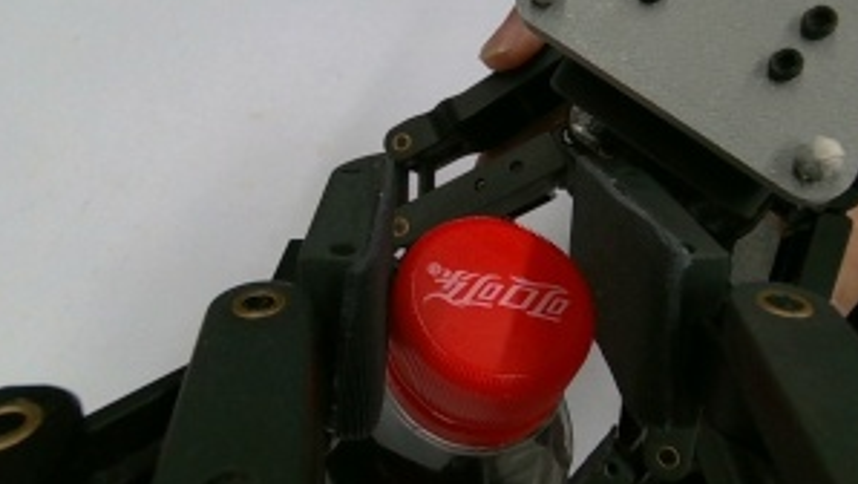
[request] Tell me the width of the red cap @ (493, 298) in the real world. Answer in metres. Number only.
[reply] 0.029
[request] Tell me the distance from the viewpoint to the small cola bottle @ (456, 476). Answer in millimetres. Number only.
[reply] 110
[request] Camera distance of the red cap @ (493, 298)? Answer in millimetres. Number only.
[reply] 94
